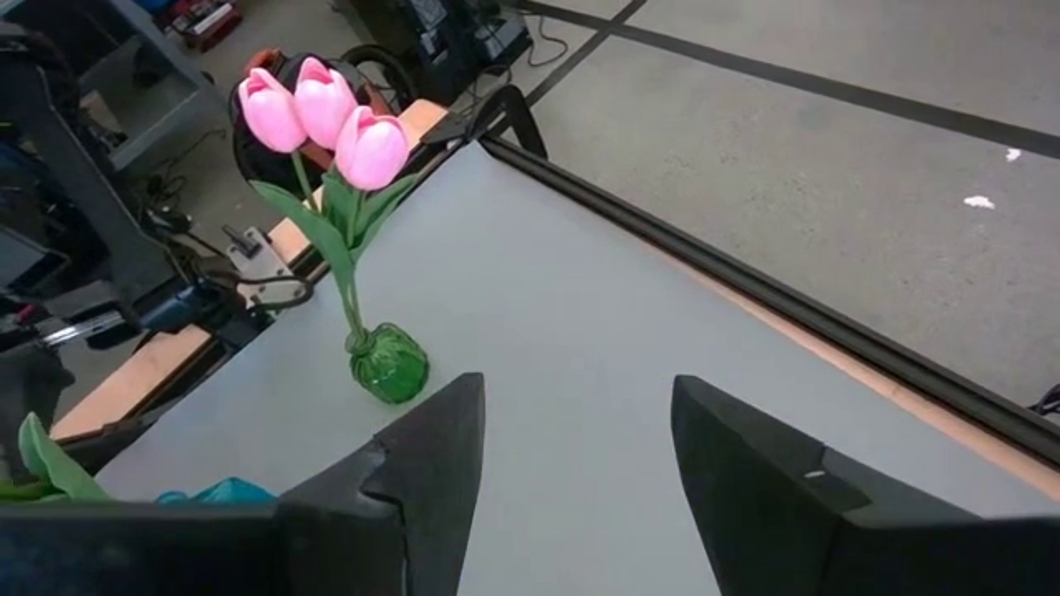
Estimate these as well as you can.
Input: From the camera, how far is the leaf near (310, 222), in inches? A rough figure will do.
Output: 14 inches
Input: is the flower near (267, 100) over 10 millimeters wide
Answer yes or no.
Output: yes
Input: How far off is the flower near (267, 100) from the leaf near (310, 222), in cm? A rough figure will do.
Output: 9 centimeters
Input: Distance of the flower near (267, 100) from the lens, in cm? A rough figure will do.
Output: 28 centimeters
